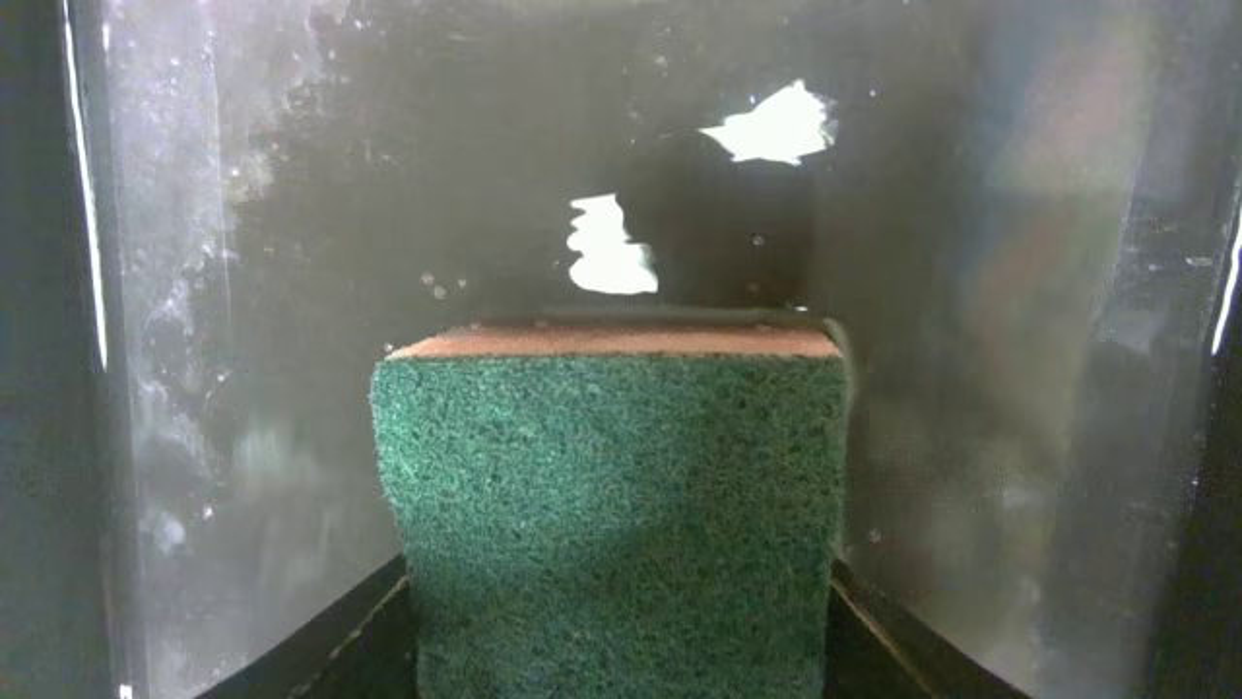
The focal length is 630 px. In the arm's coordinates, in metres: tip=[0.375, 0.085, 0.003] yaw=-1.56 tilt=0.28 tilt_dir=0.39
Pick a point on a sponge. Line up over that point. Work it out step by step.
Sponge: at (610, 459)
Spot straight below the gripper: (614, 578)
Error right in the image ~ 0.001 m
Error up in the image ~ 0.026 m
Image right, in the arm's axes = (cos(yaw), sin(yaw)) = (cos(-1.56), sin(-1.56)) = (0.011, -1.000)
Image up, in the arm's axes = (-sin(yaw), cos(yaw)) = (1.000, 0.011)
Move = error right * image right + error up * image up = 0.001 * (0.011, -1.000) + 0.026 * (1.000, 0.011) = (0.026, -0.001) m
Target = tip + move = (0.375, 0.085) + (0.026, -0.001) = (0.401, 0.084) m
Distance to move = sqrt(0.026**2 + (-0.001)**2) = 0.026 m
Lined up before moving (within 0.02 m)? 0.026 >= 0.02, so no
